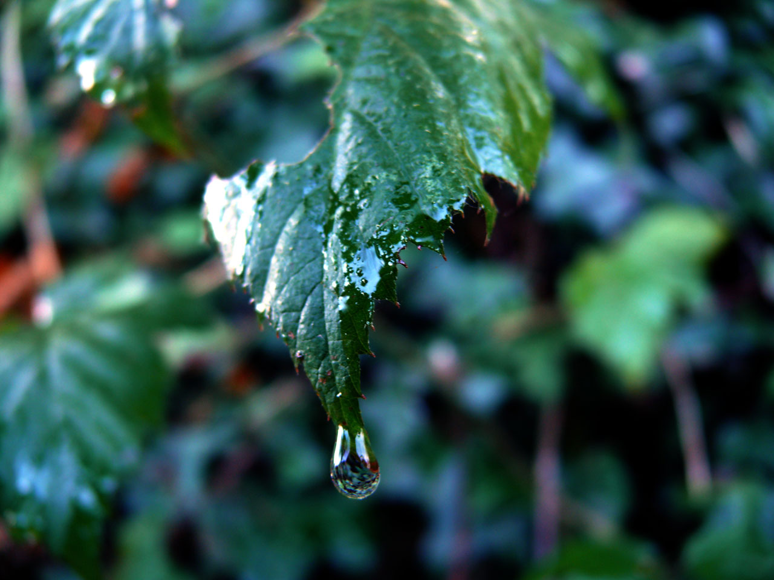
Is the green leaf located at (641,287) at less than 10 centimeters from the camera? (yes/no) no
Of the spot at (280,428) and the brown twig located at (689,425), which lies nearer to the camera? the brown twig located at (689,425)
Could you estimate how far the plant branch located at (548,481) is from the camera? 20.6 centimeters
I'd like to know the distance between the brown twig located at (689,425) and the green leaf located at (641,287). 4.4 centimeters
What's the distance from my viewpoint to the spot at (642,110)? 23.6 centimeters
Can you tell how far the spot at (517,299) is from the camera? 22.7 centimeters
